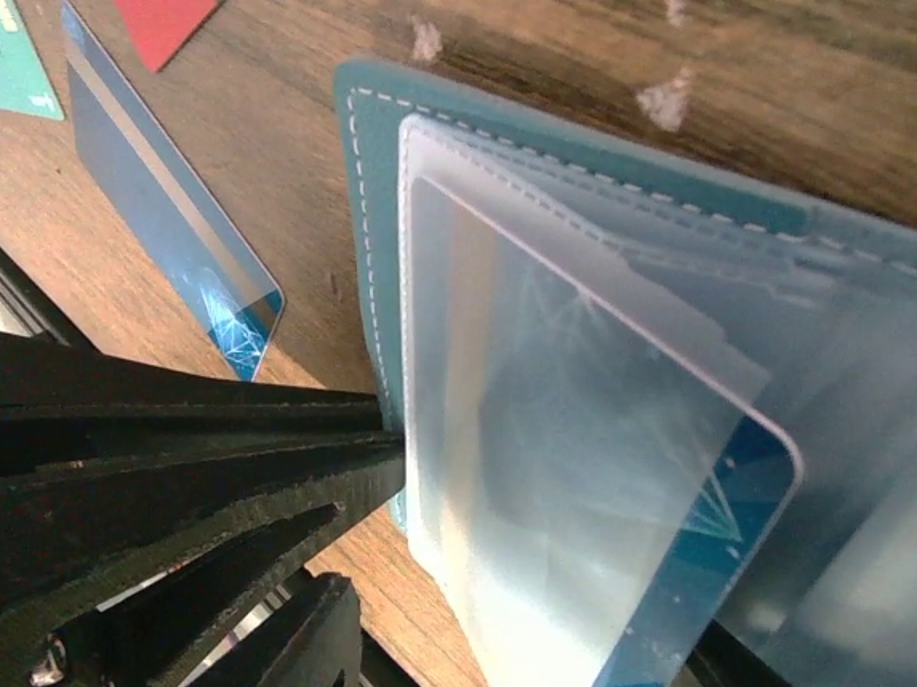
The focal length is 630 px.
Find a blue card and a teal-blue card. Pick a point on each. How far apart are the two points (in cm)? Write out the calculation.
Blue card: at (213, 268), depth ≈ 15.4 cm
Teal-blue card: at (10, 79), depth ≈ 19.0 cm
Gap across the image ≈ 10.2 cm
Depth gap = 19.0 - 15.4 = 3.6 cm
Total distance = sqrt(gap across the image^2 + depth gap^2) = sqrt(10.2^2 + 3.6^2) = 10.8 cm
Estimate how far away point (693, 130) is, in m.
0.060
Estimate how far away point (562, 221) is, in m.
0.066
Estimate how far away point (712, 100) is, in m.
0.058
